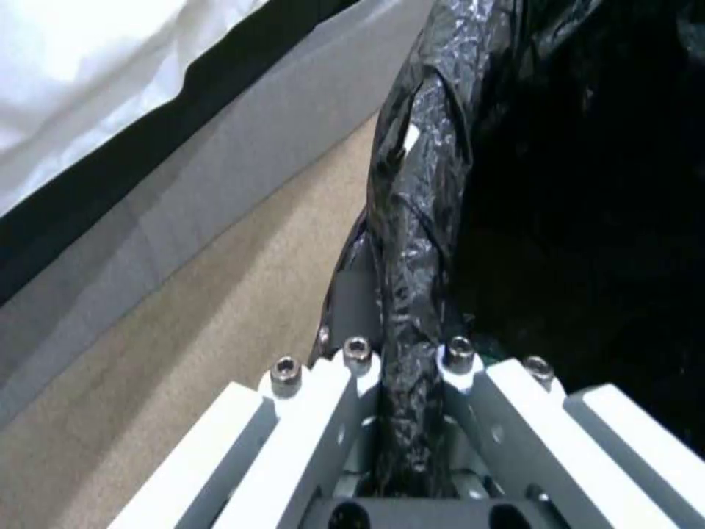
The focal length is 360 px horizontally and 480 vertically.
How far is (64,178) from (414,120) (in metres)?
0.347

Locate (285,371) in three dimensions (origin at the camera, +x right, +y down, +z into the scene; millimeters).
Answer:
(-16, 20, 89)

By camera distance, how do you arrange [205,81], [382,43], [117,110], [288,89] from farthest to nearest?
[382,43], [288,89], [205,81], [117,110]

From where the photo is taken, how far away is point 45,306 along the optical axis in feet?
1.419

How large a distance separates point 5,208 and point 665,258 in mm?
452

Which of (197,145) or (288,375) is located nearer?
(288,375)

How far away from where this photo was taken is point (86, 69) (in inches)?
10.83

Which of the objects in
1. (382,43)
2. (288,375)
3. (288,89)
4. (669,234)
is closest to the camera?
(288,375)

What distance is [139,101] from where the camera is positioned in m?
0.334

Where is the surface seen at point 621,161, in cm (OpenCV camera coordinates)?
(14.3, -4.1, 18.9)

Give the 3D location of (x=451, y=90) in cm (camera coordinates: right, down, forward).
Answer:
(3.4, -4.4, 12.1)

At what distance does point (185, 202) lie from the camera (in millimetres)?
530

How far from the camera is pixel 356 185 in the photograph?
0.706 meters

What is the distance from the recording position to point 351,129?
775 mm

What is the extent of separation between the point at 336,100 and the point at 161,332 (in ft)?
1.444

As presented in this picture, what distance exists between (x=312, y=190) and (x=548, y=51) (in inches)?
22.02

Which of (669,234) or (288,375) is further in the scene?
(669,234)

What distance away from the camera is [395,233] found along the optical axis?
0.344 feet

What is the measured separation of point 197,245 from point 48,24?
36.2cm

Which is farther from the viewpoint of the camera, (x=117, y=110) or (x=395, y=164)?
(x=117, y=110)

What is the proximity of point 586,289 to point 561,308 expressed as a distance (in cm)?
1.7

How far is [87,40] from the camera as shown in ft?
0.880

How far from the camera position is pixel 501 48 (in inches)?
5.37
